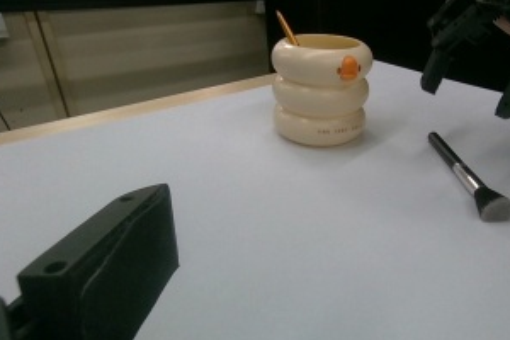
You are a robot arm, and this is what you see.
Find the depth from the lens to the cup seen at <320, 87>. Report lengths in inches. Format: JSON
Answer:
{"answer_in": 13.9}
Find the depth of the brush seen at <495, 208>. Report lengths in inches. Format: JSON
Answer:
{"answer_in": 11.1}
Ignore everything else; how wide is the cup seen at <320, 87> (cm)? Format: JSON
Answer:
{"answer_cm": 9.6}
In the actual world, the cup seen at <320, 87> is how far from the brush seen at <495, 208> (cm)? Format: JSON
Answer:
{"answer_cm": 18.5}
